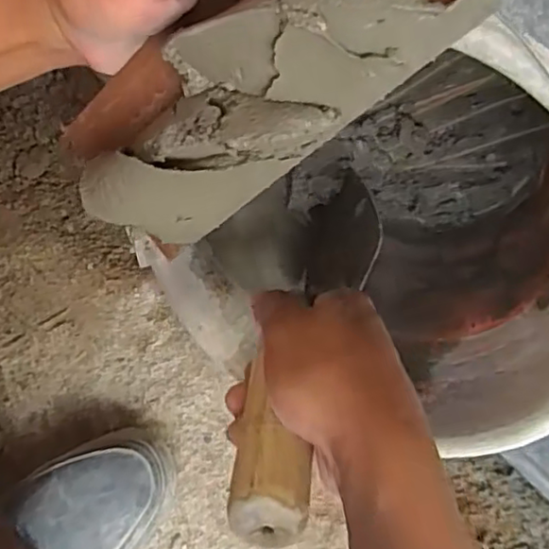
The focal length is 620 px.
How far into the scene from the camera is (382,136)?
1.622ft

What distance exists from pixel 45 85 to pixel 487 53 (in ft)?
1.758

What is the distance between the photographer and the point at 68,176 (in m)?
0.639

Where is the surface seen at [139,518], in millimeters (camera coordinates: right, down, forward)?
(-111, 191, 565)

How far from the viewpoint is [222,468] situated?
610mm

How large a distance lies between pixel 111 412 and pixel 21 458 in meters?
0.084

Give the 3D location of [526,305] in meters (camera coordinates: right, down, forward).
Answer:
(0.160, 0.015, 0.403)

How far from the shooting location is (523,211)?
0.466m

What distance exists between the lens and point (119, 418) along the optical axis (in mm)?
608

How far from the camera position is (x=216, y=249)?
43.3 cm

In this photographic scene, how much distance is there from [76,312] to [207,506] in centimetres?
21.1

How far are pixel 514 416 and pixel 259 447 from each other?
0.160 metres

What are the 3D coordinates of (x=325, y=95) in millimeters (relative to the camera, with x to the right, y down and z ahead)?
(21, -74, 240)

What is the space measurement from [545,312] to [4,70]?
329 mm

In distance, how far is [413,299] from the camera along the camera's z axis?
1.571ft

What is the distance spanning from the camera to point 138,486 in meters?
0.560

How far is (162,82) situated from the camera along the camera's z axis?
284 millimetres

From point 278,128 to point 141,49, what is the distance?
9.2 cm
